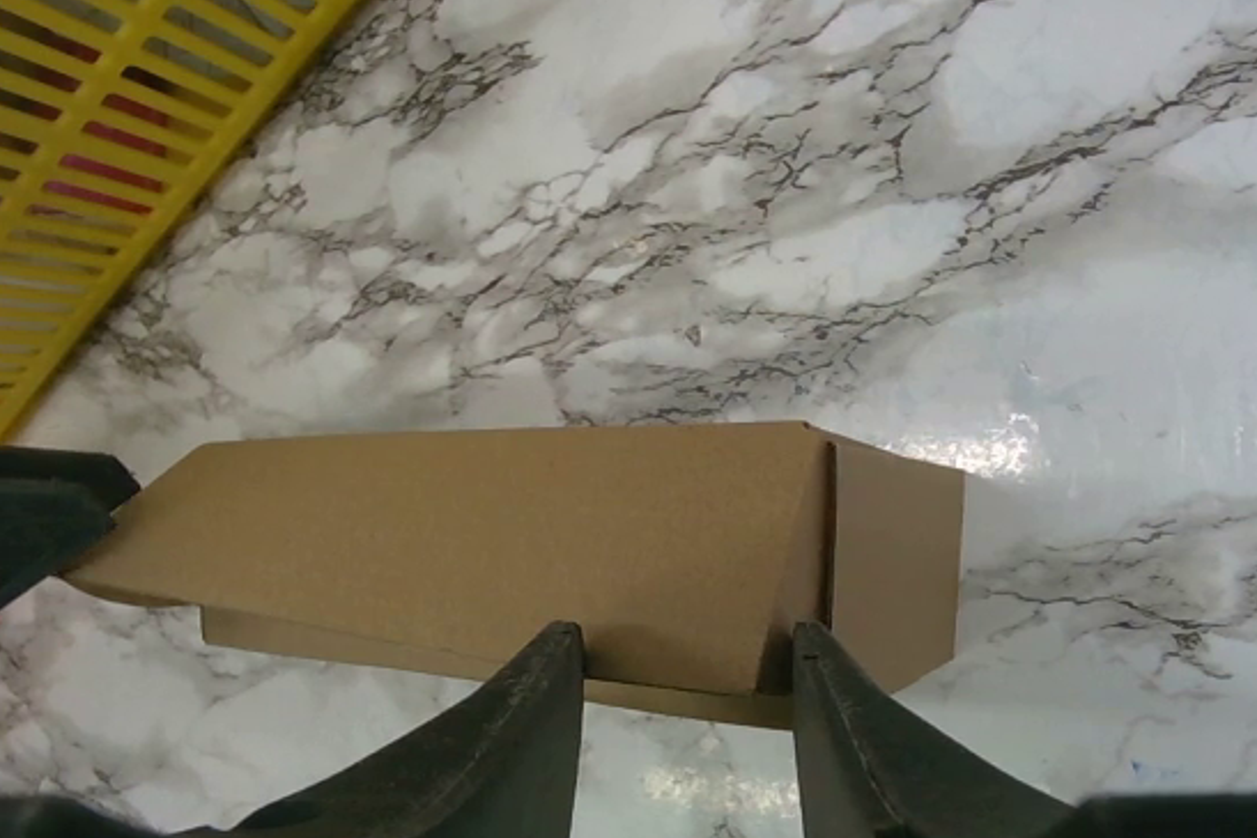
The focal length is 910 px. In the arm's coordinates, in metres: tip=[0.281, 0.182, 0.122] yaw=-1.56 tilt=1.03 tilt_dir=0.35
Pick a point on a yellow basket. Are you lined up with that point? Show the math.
Yellow basket: pixel (129, 81)
Spot straight below the gripper: (688, 647)
Error right in the image ~ -0.254 m
Error up in the image ~ 0.192 m
Image right, in the arm's axes = (cos(yaw), sin(yaw)) = (cos(-1.56), sin(-1.56)) = (0.011, -1.000)
Image up, in the arm's axes = (-sin(yaw), cos(yaw)) = (1.000, 0.011)
Move = error right * image right + error up * image up = -0.254 * (0.011, -1.000) + 0.192 * (1.000, 0.011) = (0.189, 0.256) m
New position = tip + move = (0.281, 0.182) + (0.189, 0.256) = (0.470, 0.438) m
Distance to move = sqrt(0.189**2 + 0.256**2) = 0.318 m
Lined up (within 0.02 m)? 0.318 >= 0.02, so no
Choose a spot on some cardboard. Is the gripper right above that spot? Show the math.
Cardboard: pixel (421, 552)
Spot straight below the gripper: (688, 647)
Error right in the image ~ -0.060 m
Error up in the image ~ 0.017 m
Image right, in the arm's axes = (cos(yaw), sin(yaw)) = (cos(-1.56), sin(-1.56)) = (0.011, -1.000)
Image up, in the arm's axes = (-sin(yaw), cos(yaw)) = (1.000, 0.011)
Move = error right * image right + error up * image up = -0.060 * (0.011, -1.000) + 0.017 * (1.000, 0.011) = (0.016, 0.060) m
New position = tip + move = (0.281, 0.182) + (0.016, 0.060) = (0.297, 0.242) m
Distance to move = sqrt(0.016**2 + 0.060**2) = 0.062 m
Lined up (within 0.02 m)? 0.062 >= 0.02, so no
